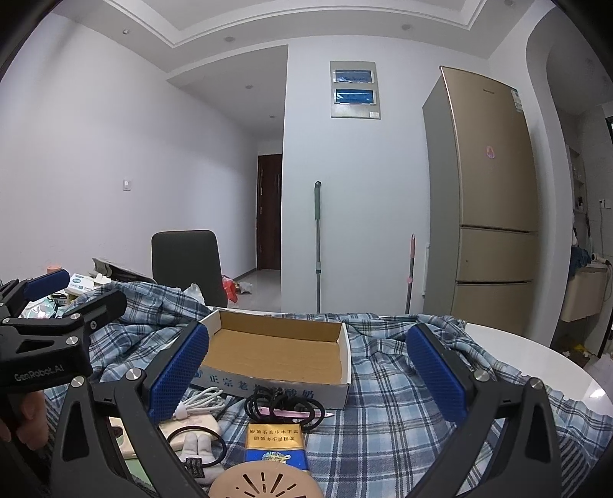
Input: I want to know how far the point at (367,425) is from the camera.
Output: 20.3 centimeters
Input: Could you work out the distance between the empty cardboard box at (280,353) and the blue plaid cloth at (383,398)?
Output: 18.1 centimeters
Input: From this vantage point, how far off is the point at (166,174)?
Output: 191.1 centimeters
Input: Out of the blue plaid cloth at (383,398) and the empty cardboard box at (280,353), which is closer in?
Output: The blue plaid cloth
